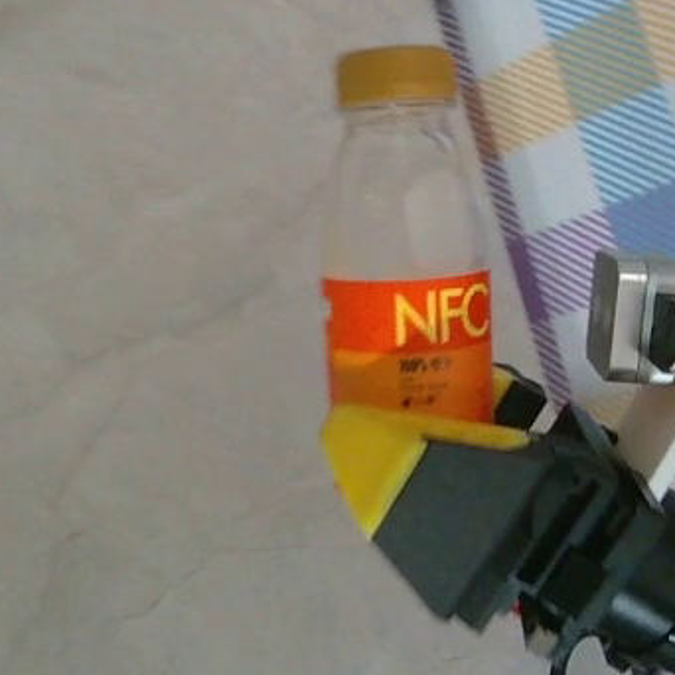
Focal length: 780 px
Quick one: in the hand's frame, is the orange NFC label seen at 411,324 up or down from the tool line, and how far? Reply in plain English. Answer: The up/down move of the end effector in its own frame that lines it up with the orange NFC label seen at 411,324 is 4.6 centimetres down.
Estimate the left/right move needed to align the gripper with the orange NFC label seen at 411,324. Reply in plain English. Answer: The lateral offset of the orange NFC label seen at 411,324 from the gripper fingertips is 1.8 centimetres to the right.
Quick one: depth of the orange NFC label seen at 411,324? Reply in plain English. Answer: The scene depth at the orange NFC label seen at 411,324 is 24.2 centimetres.
